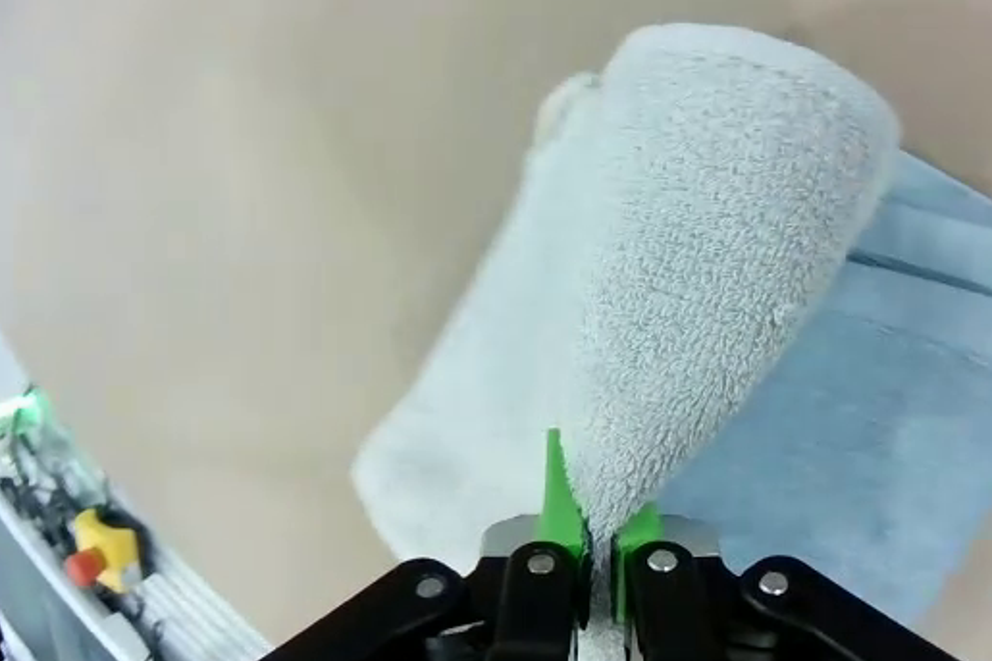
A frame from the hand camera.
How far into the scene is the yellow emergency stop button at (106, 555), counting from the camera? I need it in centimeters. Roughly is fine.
The distance from the camera to the yellow emergency stop button at (106, 555) is 59 centimeters.

